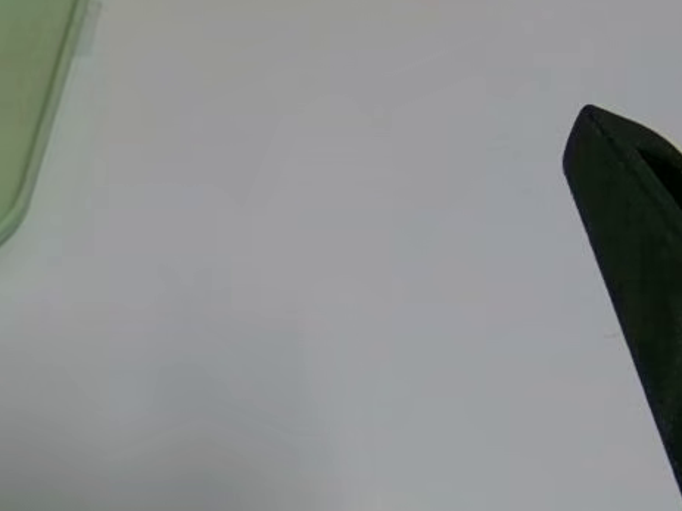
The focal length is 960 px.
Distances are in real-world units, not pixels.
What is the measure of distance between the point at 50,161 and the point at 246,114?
0.244 feet

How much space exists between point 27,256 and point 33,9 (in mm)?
116

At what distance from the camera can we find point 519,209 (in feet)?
1.139

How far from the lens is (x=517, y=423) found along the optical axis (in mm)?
305

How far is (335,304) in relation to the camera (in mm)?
316

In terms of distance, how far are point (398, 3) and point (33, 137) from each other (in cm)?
15.8

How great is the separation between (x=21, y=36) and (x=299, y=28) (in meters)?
0.110

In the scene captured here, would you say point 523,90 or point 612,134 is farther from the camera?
point 523,90

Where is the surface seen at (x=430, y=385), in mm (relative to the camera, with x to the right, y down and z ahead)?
(25, 39, 307)

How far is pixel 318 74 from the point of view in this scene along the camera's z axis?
1.205ft

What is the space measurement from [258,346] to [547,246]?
0.341 ft

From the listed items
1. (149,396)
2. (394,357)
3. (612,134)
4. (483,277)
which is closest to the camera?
(612,134)

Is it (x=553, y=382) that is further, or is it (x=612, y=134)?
(x=553, y=382)

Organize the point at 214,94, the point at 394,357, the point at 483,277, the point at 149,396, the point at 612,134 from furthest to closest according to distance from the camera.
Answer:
the point at 214,94
the point at 483,277
the point at 394,357
the point at 149,396
the point at 612,134

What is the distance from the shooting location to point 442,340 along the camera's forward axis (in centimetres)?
31.5

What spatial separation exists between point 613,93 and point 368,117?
0.092 metres

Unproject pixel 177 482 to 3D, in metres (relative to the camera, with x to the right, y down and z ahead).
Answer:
(-0.048, 0.065, 0.278)

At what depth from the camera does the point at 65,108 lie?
0.343 meters

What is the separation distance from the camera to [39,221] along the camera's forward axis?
0.315 m

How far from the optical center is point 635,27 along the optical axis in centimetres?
40.3

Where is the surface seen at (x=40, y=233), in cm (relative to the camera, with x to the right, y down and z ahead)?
(-10.2, -0.7, 31.3)

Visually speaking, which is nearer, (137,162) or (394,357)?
(394,357)

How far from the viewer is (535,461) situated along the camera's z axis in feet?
0.983
